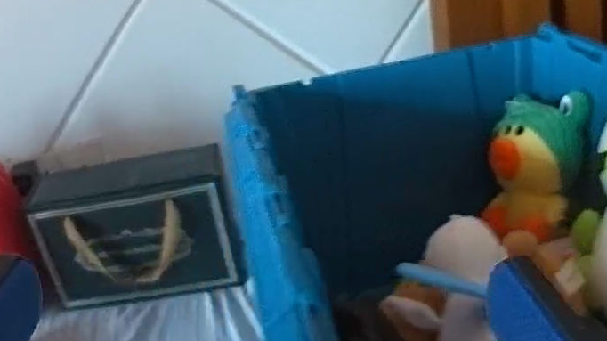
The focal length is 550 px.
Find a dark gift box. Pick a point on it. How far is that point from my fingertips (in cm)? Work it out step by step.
Where the fingertips would meet: at (267, 250), depth ≈ 12.9 cm
Dark gift box: at (139, 228), depth ≈ 69.6 cm
Ahead = object depth - fingertip depth = 69.6 - 12.9 = 56.7 cm
Right of the fingertips ≈ -16.2 cm
Down from the fingertips ≈ 13.4 cm
Straight-line distance = √(ahead² + right² + down²) = √(56.7² + (-16.2)² + 13.4²) = 60.5 cm
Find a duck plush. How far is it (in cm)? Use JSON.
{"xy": [539, 143], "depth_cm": 52.5}
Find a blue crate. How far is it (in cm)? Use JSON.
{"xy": [346, 167], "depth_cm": 63.1}
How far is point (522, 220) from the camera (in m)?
0.543
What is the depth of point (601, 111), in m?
0.506
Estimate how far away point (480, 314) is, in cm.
28.2
